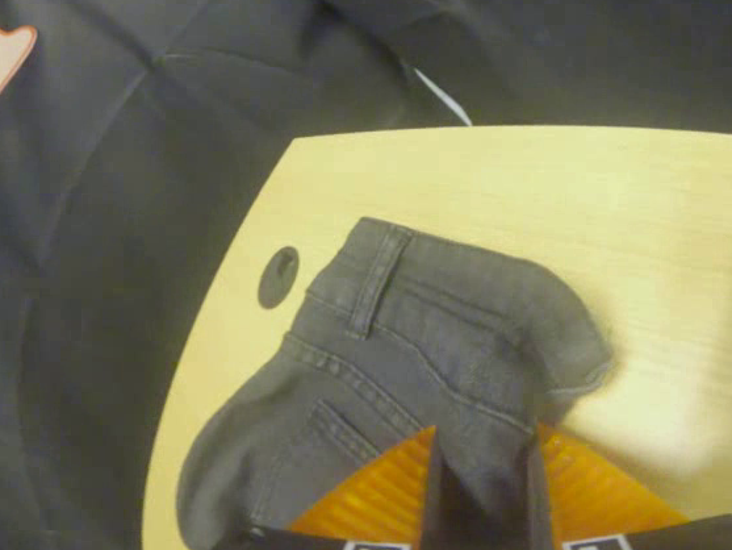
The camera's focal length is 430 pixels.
From the lens, the jeans near (389, 365) is about 16.9 centimetres away.
The estimated distance from the spot at pixel (560, 30) to the jeans near (389, 365) is 44.4 centimetres.
From the lens, the spot at pixel (254, 158) is about 61.8 centimetres away.
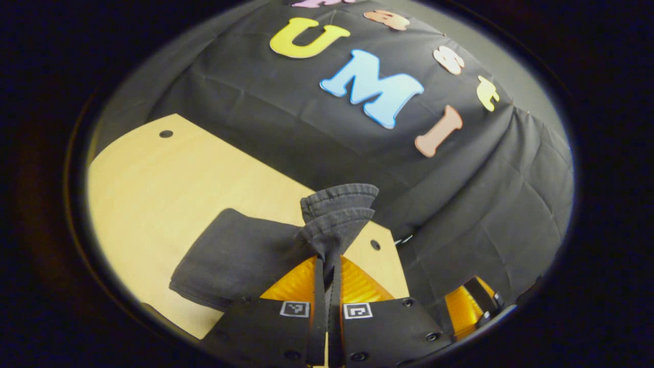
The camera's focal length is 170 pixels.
From the lens, the spot at pixel (319, 239) is about 13.2 centimetres away.
The estimated distance from the spot at pixel (353, 164) to the jeans near (240, 260) is 64.2 centimetres.
From the lens, the black cloth wall near (286, 128) is about 67.6 centimetres away.
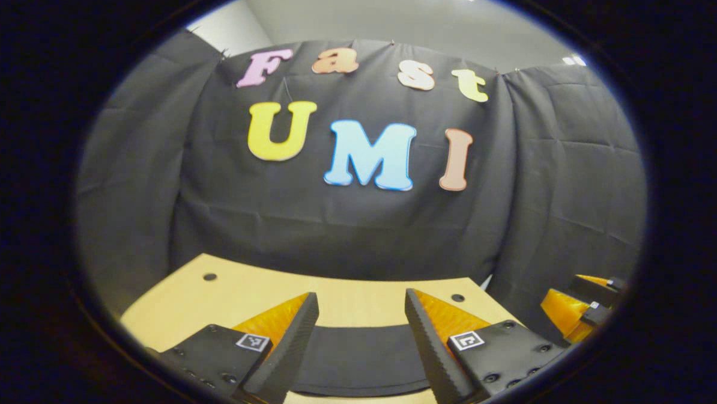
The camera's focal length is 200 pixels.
From the lens, the spot at pixel (489, 101) is about 74.7 centimetres away.
The estimated distance from the spot at pixel (391, 187) to the spot at pixel (361, 131) is 30.3 centimetres.
From the lens, the spot at pixel (217, 173) is about 80.2 centimetres away.
